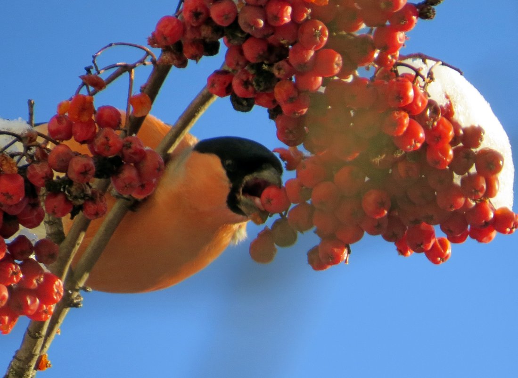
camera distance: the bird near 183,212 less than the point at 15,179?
No

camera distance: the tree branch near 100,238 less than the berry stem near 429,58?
No

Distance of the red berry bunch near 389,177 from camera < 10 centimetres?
No

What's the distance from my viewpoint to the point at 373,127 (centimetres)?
31.1

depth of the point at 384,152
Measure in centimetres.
31.7

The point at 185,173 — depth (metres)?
0.458

